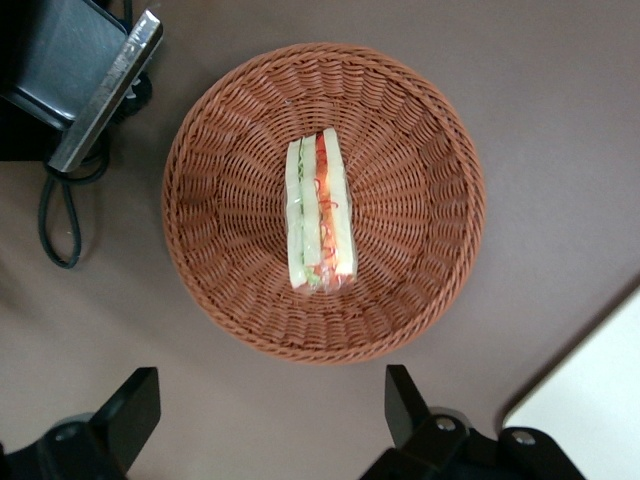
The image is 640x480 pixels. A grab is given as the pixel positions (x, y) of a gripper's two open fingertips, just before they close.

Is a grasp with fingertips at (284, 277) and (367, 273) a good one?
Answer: Yes

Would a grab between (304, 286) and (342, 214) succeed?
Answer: No

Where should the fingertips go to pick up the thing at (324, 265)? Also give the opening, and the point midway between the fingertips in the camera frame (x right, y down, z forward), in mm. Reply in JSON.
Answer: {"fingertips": [[283, 263], [363, 239]], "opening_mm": 67, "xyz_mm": [0, 5, 310]}

